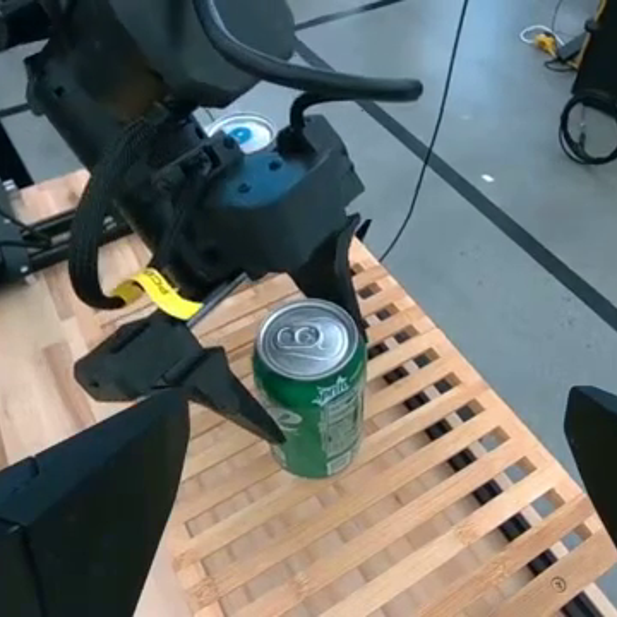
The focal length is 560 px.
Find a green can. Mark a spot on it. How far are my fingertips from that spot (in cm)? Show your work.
Where the fingertips would meet: at (386, 407), depth ≈ 10.9 cm
Green can: at (311, 391), depth ≈ 29.4 cm
Ahead = object depth - fingertip depth = 29.4 - 10.9 = 18.5 cm
Right of the fingertips ≈ -2.2 cm
Down from the fingertips ≈ 2.3 cm
Total distance = √(ahead² + right² + down²) = √(18.5² + (-2.2)² + 2.3²) = 18.8 cm
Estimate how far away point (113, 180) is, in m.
0.228
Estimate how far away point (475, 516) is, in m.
0.364
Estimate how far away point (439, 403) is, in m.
0.417
